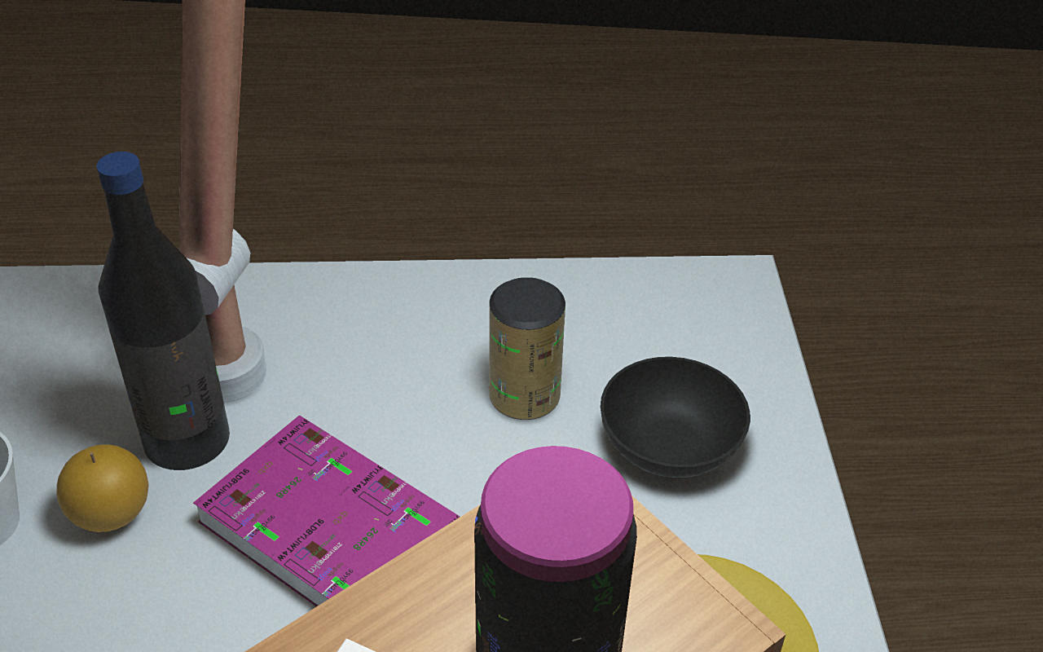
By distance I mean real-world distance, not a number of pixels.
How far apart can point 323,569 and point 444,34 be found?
97.70 inches

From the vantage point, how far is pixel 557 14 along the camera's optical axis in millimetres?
3306

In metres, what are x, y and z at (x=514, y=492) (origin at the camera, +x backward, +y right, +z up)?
(-0.569, -0.003, -0.076)

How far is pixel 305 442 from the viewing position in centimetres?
108.3

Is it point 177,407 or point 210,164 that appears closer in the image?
point 210,164

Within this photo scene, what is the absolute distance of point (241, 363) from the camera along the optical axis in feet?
3.735

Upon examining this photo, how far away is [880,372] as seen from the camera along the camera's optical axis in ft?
7.873

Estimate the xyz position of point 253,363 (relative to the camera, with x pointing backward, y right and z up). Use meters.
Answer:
(-1.142, -0.245, -0.035)

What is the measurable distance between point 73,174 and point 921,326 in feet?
6.116

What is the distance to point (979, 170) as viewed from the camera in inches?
113.44

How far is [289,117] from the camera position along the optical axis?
2.987 m

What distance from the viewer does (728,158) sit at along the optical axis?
9.510ft

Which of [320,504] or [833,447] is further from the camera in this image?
[833,447]

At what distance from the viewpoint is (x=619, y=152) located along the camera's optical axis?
290.7 centimetres

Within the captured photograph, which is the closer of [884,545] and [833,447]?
[884,545]

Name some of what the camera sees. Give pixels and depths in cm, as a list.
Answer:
- jar (553, 554): 54.5 cm
- book (318, 512): 102.8 cm

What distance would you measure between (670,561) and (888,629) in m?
1.424

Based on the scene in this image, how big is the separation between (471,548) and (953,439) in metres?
1.778
